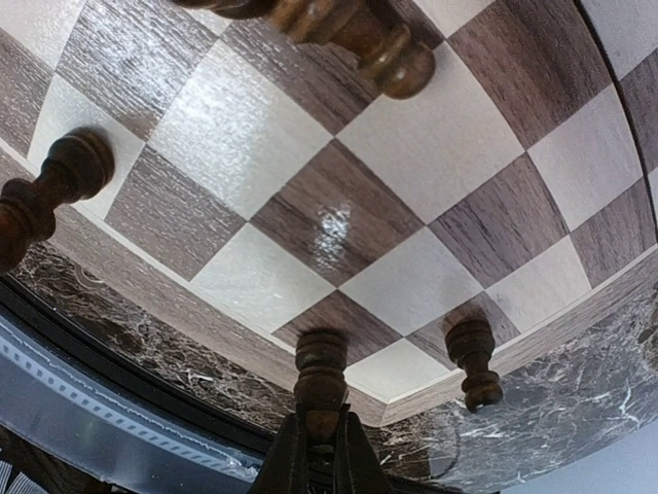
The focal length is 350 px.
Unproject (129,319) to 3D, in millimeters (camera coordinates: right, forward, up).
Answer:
(-92, 151, -34)

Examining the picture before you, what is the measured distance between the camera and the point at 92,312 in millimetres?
150

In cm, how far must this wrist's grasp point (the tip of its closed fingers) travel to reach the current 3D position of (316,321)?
3.2

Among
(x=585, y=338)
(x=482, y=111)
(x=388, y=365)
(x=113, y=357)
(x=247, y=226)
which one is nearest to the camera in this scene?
(x=482, y=111)

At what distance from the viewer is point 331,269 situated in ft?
0.299

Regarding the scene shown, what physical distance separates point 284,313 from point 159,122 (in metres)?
0.063

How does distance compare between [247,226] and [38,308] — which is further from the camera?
[38,308]

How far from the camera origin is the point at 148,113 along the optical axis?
6.7 cm

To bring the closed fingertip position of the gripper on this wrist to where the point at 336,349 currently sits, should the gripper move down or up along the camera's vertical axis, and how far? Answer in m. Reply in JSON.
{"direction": "up", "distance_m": 0.021}

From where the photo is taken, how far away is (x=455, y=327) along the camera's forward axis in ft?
0.338

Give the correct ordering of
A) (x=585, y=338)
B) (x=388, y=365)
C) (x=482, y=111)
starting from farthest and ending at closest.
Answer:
(x=585, y=338) > (x=388, y=365) > (x=482, y=111)

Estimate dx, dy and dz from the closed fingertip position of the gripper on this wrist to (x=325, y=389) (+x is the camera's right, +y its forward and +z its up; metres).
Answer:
(0.001, -0.005, 0.014)

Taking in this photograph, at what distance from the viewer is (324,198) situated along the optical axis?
3.08 inches

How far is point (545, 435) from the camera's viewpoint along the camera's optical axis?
0.236 m

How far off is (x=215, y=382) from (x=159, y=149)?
0.477 feet

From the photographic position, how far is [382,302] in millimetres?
98

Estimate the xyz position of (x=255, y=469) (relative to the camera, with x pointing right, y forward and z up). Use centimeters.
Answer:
(-5.7, 26.7, -19.6)

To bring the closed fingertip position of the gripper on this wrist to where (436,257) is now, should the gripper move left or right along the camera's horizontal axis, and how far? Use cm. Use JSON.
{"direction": "right", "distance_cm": 2.9}

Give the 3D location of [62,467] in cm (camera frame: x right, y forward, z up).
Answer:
(-63.9, 59.4, -54.5)

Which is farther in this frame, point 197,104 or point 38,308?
point 38,308

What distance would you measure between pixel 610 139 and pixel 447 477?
0.357 m

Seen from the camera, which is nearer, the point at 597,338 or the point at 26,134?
the point at 26,134

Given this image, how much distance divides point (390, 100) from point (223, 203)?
0.144 feet

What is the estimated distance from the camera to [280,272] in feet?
0.304

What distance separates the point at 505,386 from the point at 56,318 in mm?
261

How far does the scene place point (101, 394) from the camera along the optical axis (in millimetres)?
200

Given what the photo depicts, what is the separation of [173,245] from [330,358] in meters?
0.055
